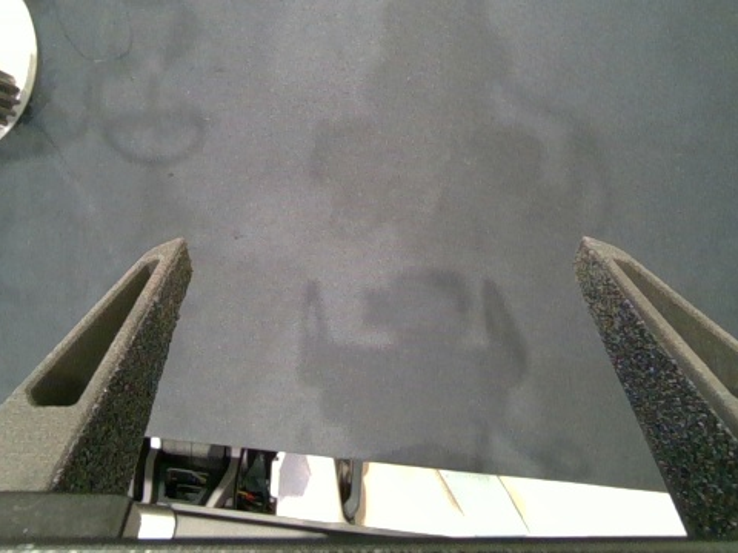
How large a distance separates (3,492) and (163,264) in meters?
0.06

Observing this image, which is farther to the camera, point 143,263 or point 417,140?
point 417,140

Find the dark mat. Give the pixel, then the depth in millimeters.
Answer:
[454, 183], 296 millimeters

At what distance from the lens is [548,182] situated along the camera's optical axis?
0.962 feet

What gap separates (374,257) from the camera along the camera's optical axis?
29.9cm

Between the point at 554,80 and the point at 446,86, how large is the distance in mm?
60

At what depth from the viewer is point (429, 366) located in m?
0.30

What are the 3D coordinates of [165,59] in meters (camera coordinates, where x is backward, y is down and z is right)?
(-0.301, -0.135, -0.127)

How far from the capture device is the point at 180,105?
302 mm

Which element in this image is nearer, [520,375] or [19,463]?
[19,463]

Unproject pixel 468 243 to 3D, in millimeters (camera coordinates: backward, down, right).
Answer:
(-297, -19, 57)

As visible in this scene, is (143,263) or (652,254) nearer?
(143,263)

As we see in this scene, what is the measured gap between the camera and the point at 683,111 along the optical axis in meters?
0.29

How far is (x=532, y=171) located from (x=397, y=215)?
81mm

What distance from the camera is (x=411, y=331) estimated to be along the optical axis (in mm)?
300

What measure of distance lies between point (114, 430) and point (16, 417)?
14 millimetres

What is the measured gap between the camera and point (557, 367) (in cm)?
29.7

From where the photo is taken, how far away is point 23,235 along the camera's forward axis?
0.31m
